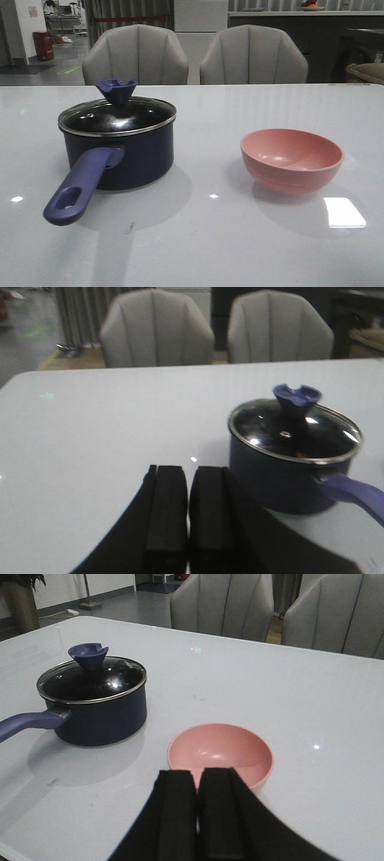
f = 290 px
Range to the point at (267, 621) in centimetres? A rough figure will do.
122 centimeters.
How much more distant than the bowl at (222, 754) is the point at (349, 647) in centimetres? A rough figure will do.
75 centimeters.
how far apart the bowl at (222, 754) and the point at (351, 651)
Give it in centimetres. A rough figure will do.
100 centimeters.
